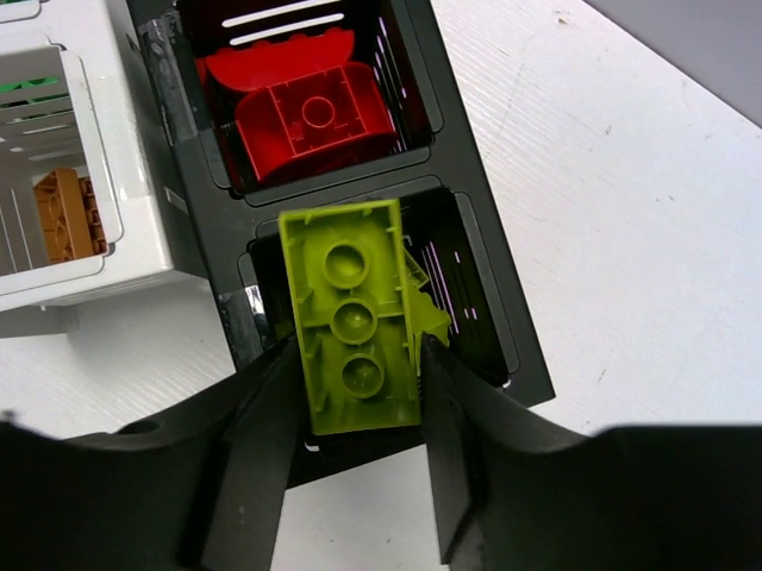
The black container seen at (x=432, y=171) lies to the gripper's right.
For the fingertips to be even with the black container, the arm must advance 5.9 centimeters.
